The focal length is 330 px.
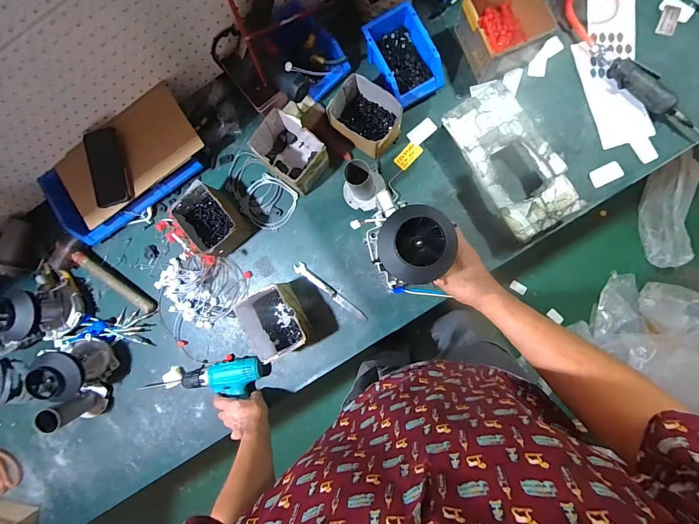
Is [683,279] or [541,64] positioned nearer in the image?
[541,64]

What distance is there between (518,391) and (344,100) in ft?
2.172

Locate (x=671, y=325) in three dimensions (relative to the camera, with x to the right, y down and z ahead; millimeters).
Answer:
(1271, 249, 1306)

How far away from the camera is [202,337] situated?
789 millimetres

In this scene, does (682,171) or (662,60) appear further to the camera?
(682,171)

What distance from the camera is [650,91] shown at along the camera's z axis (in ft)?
2.255

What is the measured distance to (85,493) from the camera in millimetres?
794

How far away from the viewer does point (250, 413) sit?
25.90 inches

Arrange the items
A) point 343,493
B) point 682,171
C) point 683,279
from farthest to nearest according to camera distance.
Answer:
point 683,279 → point 682,171 → point 343,493

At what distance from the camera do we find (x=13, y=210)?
785 mm

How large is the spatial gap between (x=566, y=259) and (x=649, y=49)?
0.864 m

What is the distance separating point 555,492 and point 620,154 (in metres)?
0.787

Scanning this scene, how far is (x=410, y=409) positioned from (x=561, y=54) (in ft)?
2.738

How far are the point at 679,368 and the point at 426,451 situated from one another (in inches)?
57.21

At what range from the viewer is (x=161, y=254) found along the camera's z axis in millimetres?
819

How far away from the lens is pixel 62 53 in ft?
1.932

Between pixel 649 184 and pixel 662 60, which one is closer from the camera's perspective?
pixel 662 60

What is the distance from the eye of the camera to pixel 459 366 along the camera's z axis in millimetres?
463

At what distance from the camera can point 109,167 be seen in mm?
760

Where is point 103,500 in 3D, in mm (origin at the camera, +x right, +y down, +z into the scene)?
(-592, 574, 796)

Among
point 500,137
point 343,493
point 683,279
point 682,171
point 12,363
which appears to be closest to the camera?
point 343,493

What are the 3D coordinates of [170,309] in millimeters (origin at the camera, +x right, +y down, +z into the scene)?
(-423, 113, 784)

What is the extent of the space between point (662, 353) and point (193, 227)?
1.627m
